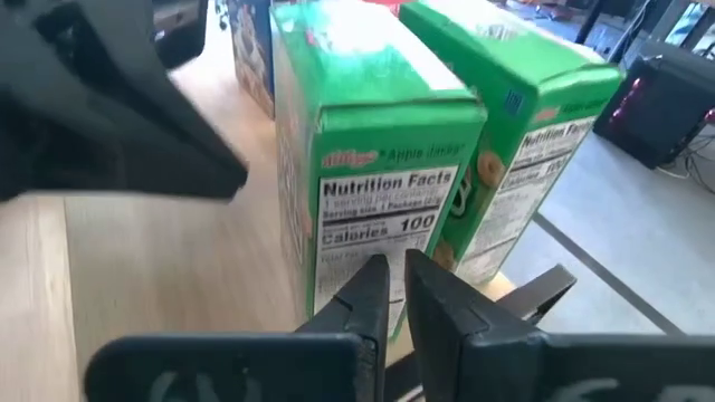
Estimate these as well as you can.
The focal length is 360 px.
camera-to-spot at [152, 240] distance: 191 millimetres
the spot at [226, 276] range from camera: 181 millimetres
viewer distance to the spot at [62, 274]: 326 millimetres
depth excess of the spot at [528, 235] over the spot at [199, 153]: 1516 millimetres
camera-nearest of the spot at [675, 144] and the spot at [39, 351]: the spot at [39, 351]
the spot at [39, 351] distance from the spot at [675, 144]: 2761 millimetres
